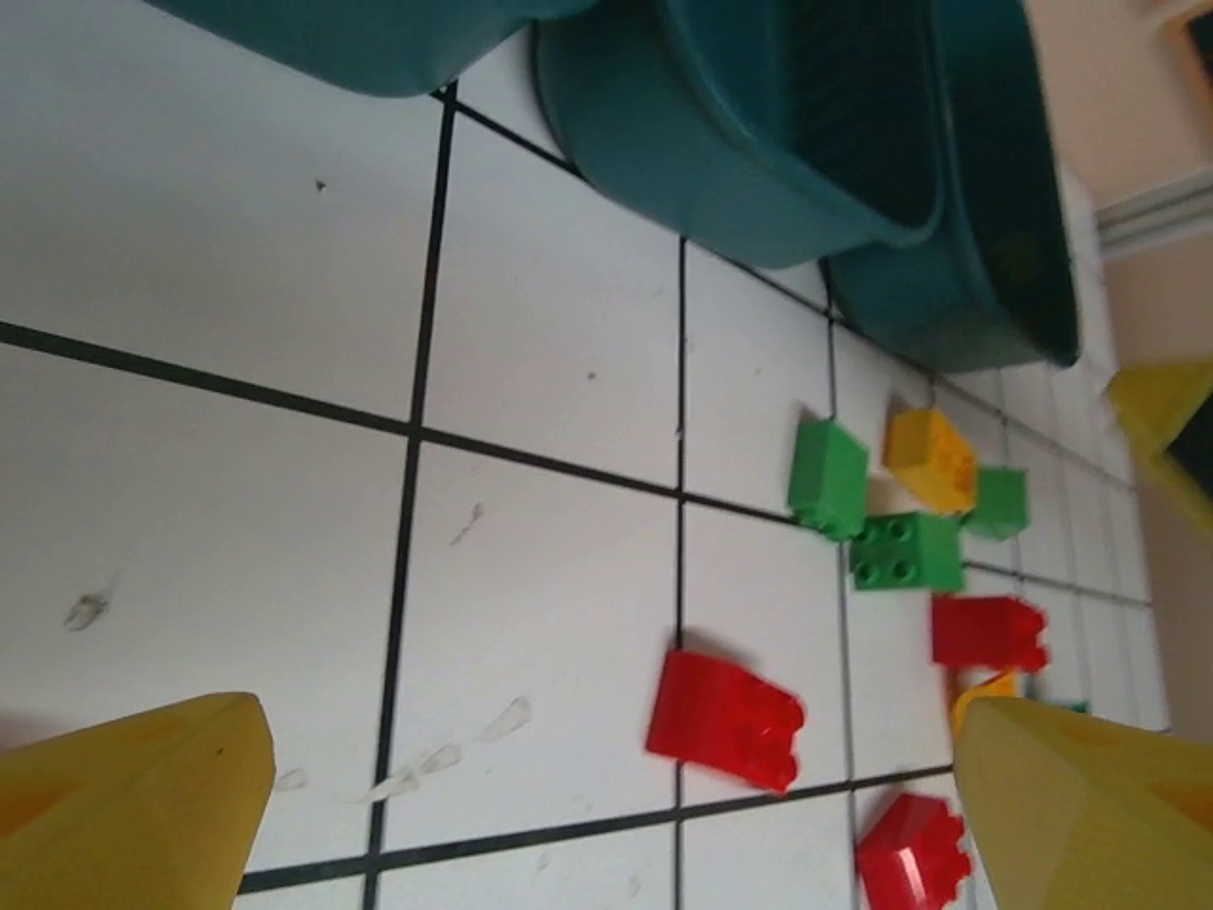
<question>In the camera's view, should the gripper head right or left to get from the red lego @ <723, 719> to the yellow lego @ <929, 455>?
a) right
b) left</question>
<answer>a) right</answer>
<question>Splitting the picture with one vertical line so the yellow lego @ <929, 455> and the red lego @ <723, 719> land on different sides, which side gets the red lego @ <723, 719>: left or right?
a) right
b) left</question>
<answer>b) left</answer>
<question>Hit the green lego @ <903, 550> sideways toward the nearest side edge of the frame. Which way is that, left or right?
a) right
b) left</question>
<answer>a) right</answer>
